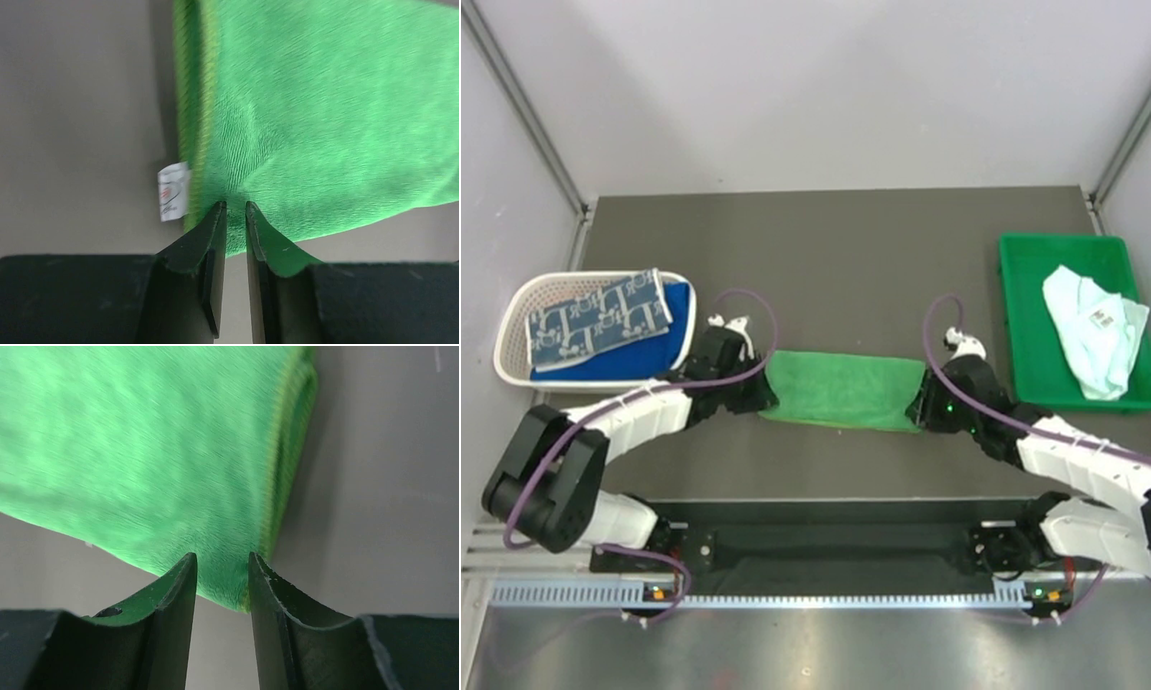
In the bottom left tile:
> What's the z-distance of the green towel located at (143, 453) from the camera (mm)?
approx. 170 mm
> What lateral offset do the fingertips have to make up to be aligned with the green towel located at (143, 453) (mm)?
left 48 mm
